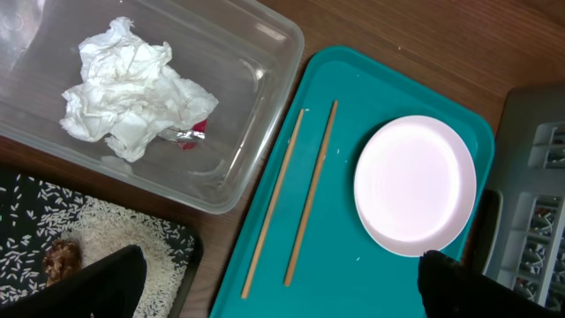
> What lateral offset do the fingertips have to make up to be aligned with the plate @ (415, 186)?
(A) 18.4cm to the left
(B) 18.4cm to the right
B
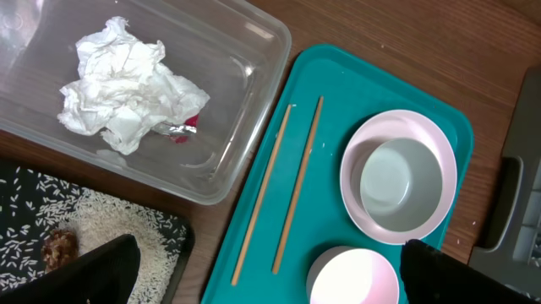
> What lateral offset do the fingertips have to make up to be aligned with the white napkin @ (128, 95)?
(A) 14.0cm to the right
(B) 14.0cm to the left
B
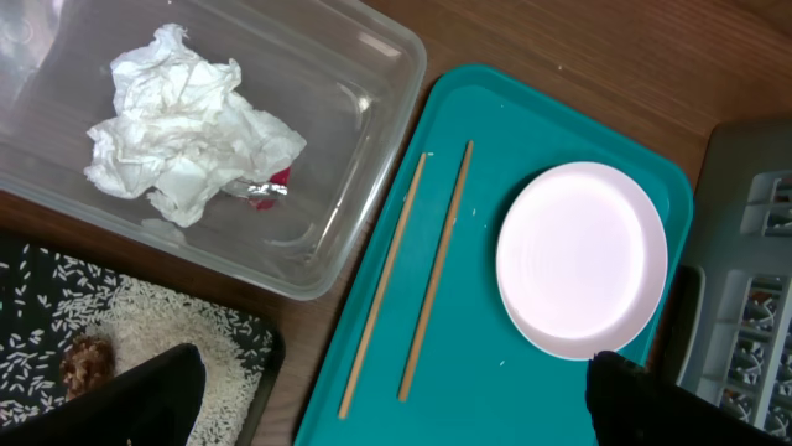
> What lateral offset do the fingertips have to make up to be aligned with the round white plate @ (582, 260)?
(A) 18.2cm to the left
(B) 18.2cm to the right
B
